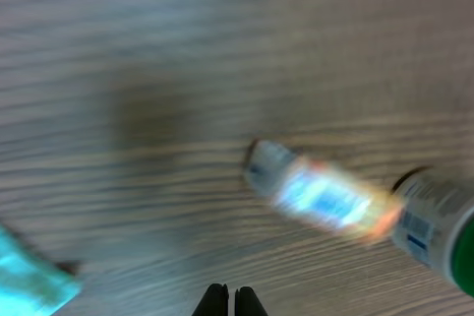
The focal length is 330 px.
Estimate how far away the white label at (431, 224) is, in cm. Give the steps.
Physical size ~ 6.0 cm
Edges: (413, 255), (459, 177)
Size in pixels = sqrt((459 - 413)**2 + (255 - 177)**2) = 91 px
Distance from the camera = focal length * physical size / size in pixels = 330 * 6.0 / 91 = 21.8 cm
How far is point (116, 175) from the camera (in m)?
0.192
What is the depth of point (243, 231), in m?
0.225
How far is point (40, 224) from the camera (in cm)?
18.9
